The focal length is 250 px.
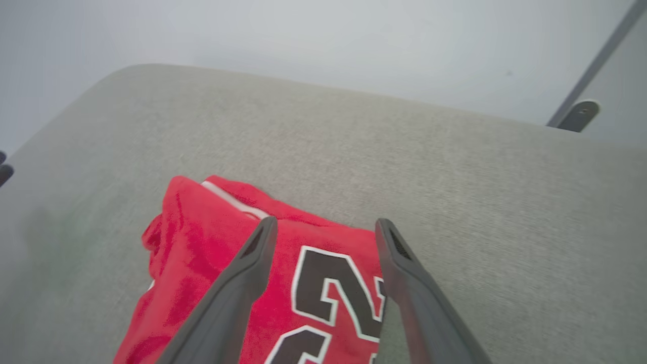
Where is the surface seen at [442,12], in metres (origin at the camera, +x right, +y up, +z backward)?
(0.192, 0.268, -0.391)

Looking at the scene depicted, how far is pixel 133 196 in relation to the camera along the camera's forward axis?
0.956ft

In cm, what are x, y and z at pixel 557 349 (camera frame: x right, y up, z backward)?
(16.5, -11.9, -16.5)

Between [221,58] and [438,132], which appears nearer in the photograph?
[438,132]

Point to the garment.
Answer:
[201,253]

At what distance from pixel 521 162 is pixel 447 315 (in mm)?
267

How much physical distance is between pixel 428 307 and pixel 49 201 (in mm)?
471

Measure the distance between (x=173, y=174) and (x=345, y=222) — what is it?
8.55 inches

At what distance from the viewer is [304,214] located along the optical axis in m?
0.237

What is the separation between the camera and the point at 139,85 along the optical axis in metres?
0.467

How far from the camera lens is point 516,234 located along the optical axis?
212mm

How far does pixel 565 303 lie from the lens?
17.9 cm

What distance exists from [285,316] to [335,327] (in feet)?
0.103

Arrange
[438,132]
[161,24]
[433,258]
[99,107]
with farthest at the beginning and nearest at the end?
1. [161,24]
2. [99,107]
3. [438,132]
4. [433,258]

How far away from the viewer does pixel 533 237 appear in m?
0.209

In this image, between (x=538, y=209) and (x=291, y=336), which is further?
(x=538, y=209)

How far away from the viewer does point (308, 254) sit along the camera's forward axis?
165 millimetres

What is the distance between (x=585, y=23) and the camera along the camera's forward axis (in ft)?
1.068
